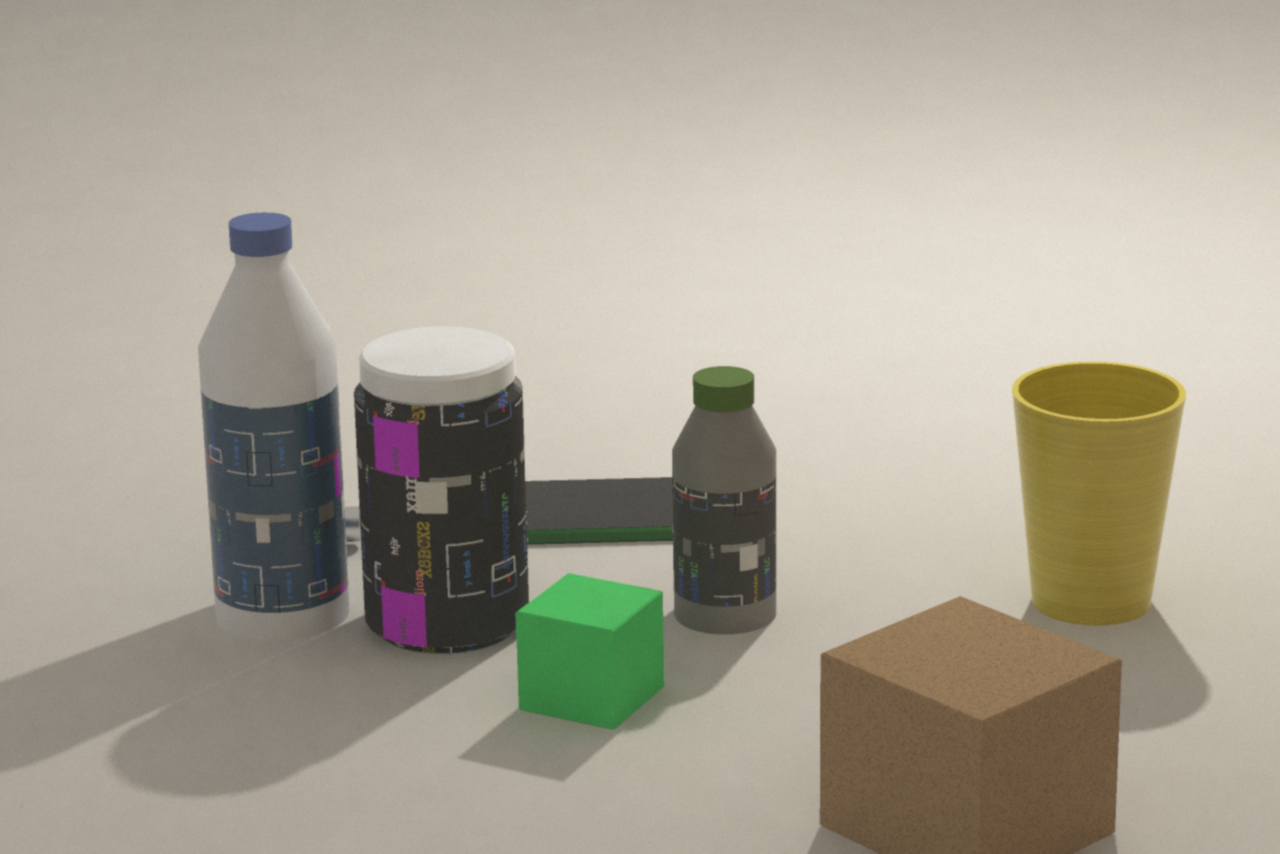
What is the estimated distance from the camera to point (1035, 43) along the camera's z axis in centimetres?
270.9

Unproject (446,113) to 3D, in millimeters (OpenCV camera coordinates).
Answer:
(-147, -238, 2540)

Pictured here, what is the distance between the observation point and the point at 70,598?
169.7 centimetres

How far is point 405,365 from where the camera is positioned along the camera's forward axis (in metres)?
1.590

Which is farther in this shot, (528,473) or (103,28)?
(103,28)

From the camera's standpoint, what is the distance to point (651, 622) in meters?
1.563

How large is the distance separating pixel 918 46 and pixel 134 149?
0.653m

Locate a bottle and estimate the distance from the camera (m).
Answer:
[272, 446], 1.609 m

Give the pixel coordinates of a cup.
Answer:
(1095, 485)

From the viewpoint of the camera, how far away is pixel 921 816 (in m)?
1.403

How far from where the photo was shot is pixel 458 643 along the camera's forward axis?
5.316ft

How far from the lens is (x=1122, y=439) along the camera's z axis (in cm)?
160.0

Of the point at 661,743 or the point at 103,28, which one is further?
the point at 103,28

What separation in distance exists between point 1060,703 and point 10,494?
68.3 cm

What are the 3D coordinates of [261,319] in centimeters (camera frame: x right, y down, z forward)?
(-18.1, -5.1, 159.6)

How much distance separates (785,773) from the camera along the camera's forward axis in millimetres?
1503

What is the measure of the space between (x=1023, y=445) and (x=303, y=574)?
35.7cm

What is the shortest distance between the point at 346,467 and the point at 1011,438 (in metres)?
0.374

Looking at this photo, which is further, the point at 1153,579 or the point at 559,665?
the point at 1153,579
